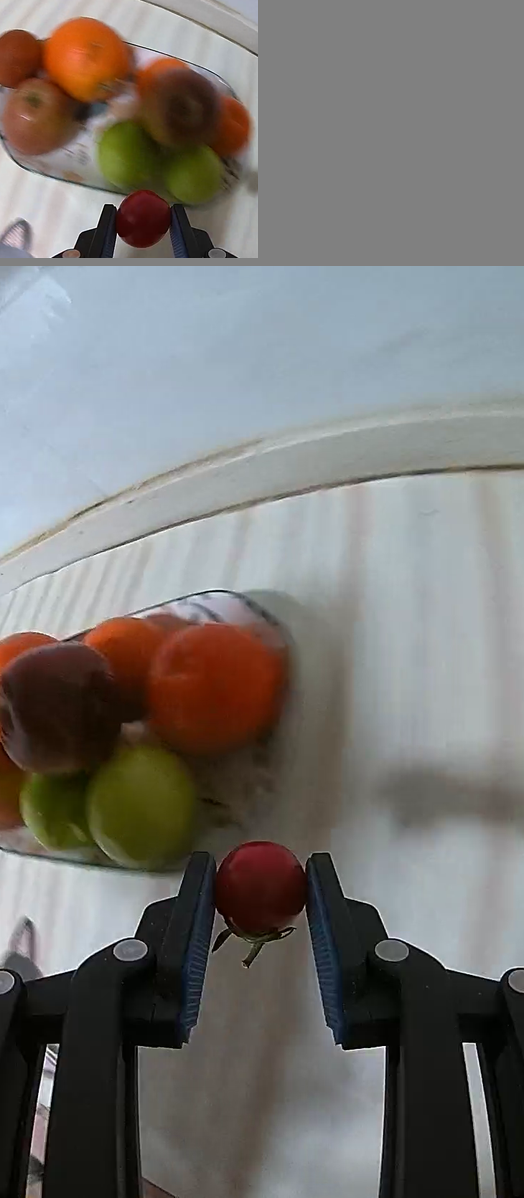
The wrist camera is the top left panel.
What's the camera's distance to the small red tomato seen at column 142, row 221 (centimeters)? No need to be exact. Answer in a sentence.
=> Looking through the camera, the small red tomato seen at column 142, row 221 is about 11 cm away.
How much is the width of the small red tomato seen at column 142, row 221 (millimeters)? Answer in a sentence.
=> A gripper closing on the small red tomato seen at column 142, row 221 needs an opening of about 27 mm.
